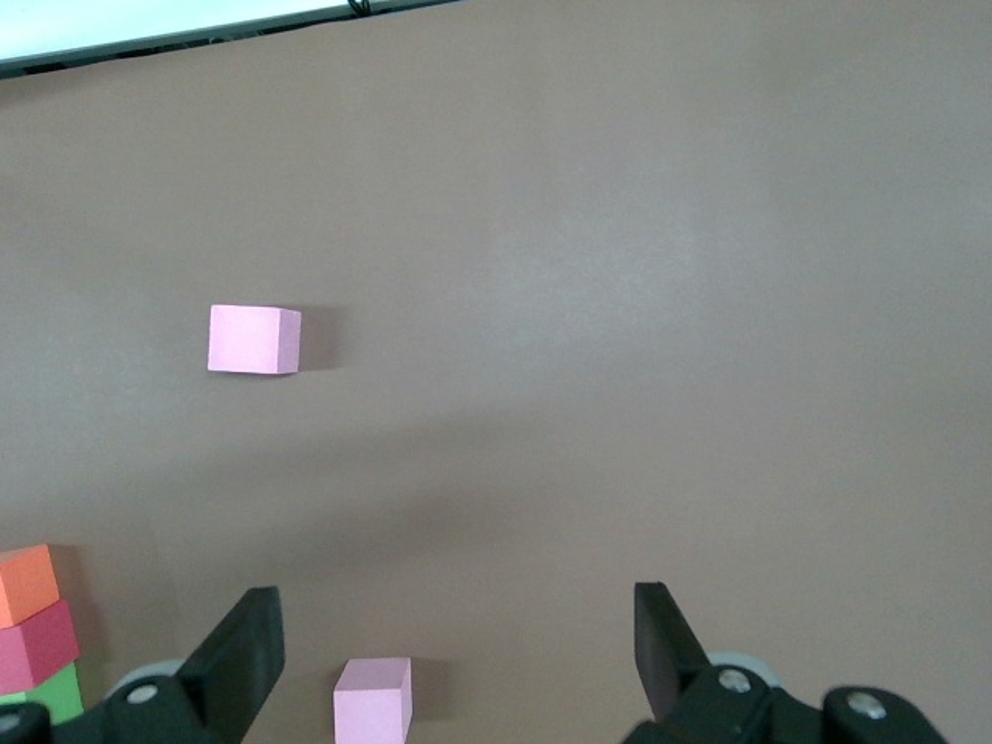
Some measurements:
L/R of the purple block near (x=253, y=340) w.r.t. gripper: Left.
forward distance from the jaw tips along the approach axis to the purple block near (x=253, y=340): 14.8 inches.
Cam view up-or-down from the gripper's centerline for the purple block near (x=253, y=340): Up.
